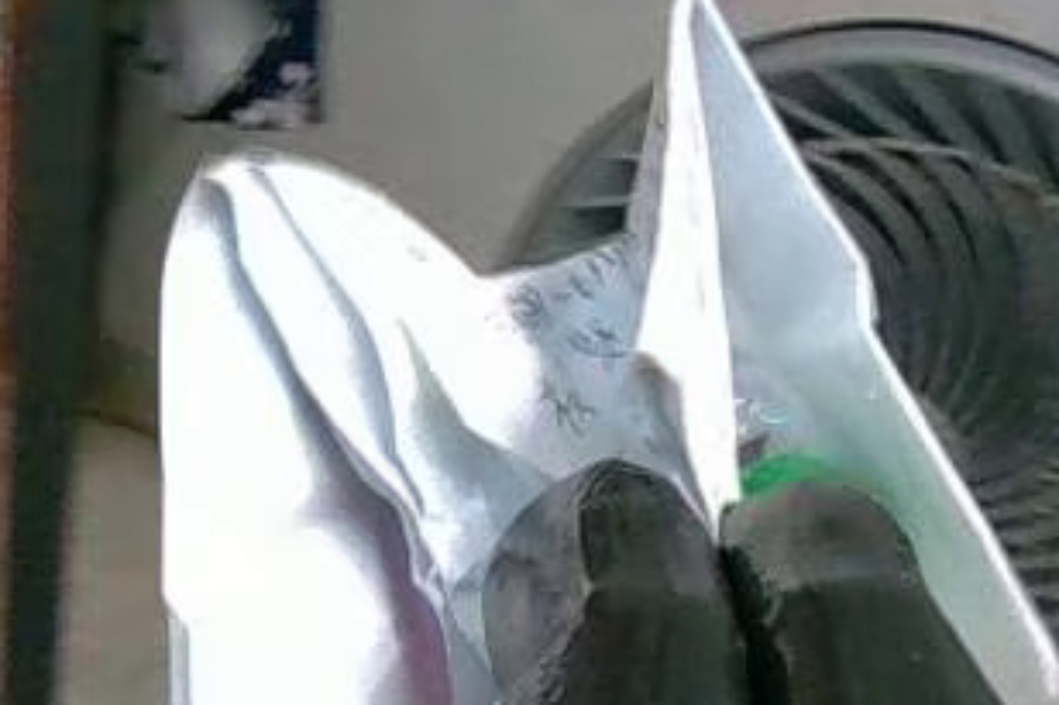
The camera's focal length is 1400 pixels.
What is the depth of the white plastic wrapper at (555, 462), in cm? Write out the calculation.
Physical size: about 6.6 cm
Endpoints: (165, 572), (893, 367)
Size in pixels = sqrt((893 - 165)^2 + (572 - 367)^2) = 756 px
Distance from the camera = focal length * physical size / size in pixels = 1400 * 6.6 / 756 = 12.2 cm
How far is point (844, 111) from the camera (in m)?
0.41
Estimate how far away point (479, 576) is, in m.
0.12
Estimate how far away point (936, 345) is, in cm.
42.7
